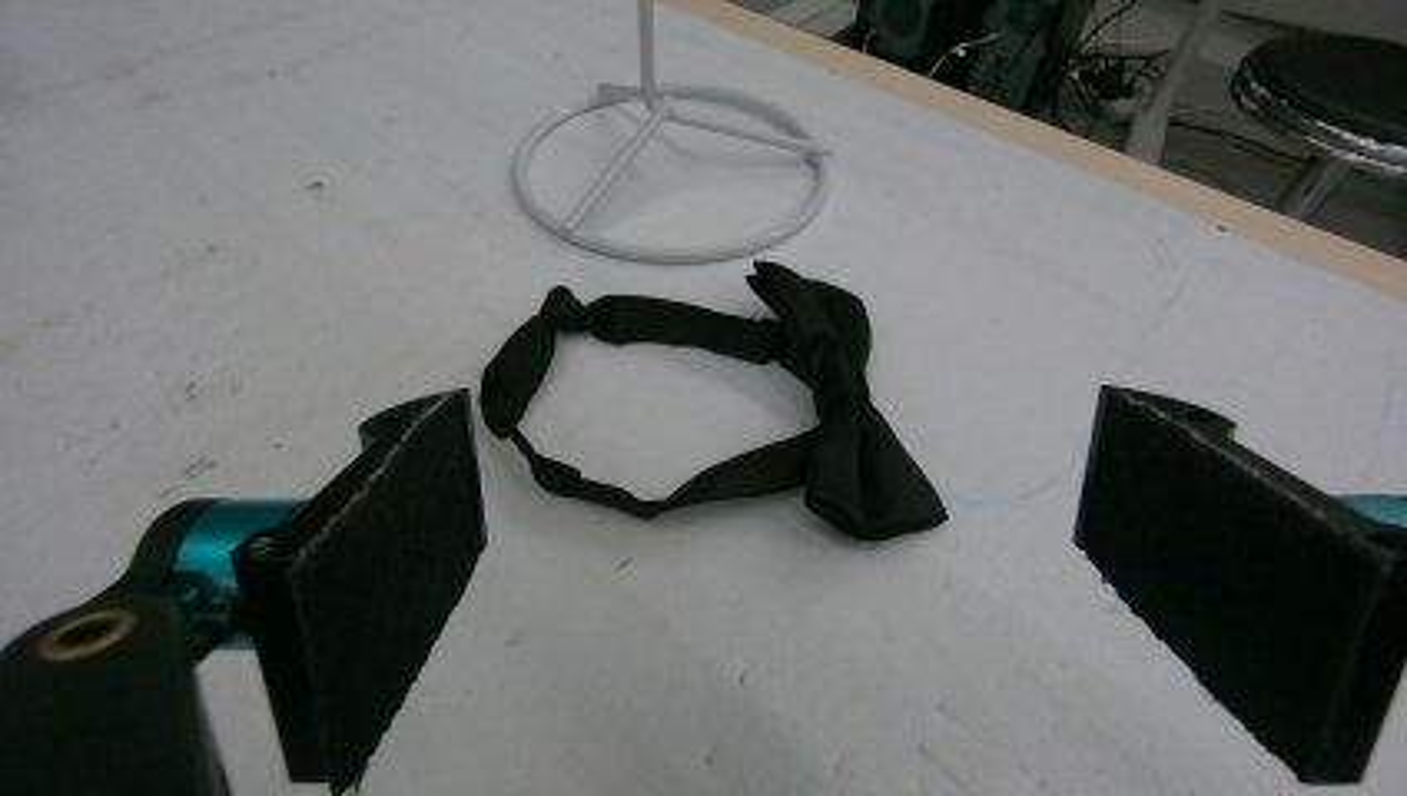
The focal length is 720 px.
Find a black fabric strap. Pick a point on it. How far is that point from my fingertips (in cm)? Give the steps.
Where the fingertips would meet: pixel (759, 439), depth: about 11.2 cm
Black fabric strap: pixel (871, 495), depth: about 19.5 cm
Ahead = object depth - fingertip depth = 19.5 - 11.2 = 8.3 cm
Right of the fingertips: about 3.7 cm
Down from the fingertips: about 2.0 cm
Straight-line distance = sqrt(ahead^2 + right^2 + down^2) = sqrt(8.3^2 + 3.7^2 + 2.0^2) = 9.3 cm
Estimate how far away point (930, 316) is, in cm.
25.9
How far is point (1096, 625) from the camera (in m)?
0.184
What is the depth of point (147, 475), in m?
0.206
